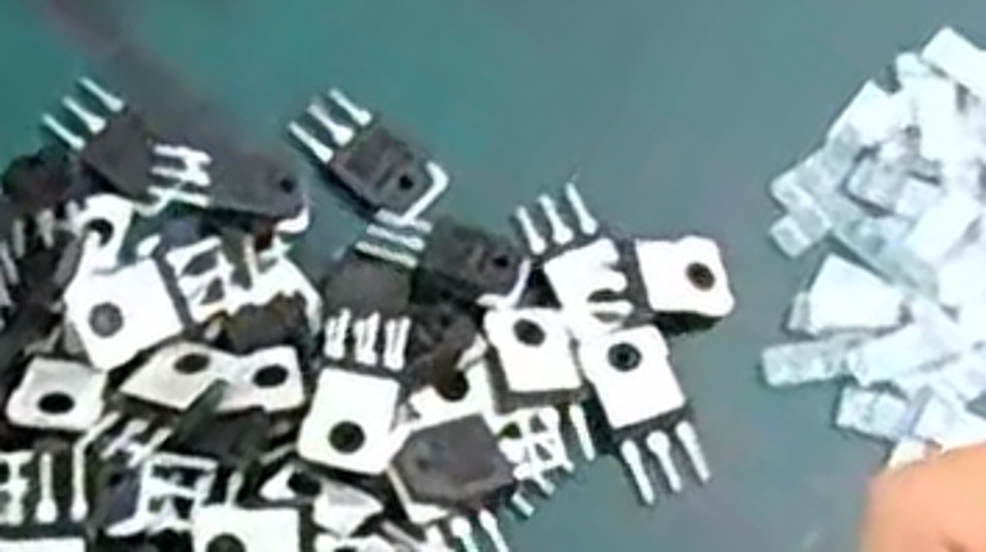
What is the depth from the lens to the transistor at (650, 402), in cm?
34.1
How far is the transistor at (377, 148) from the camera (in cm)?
36.4
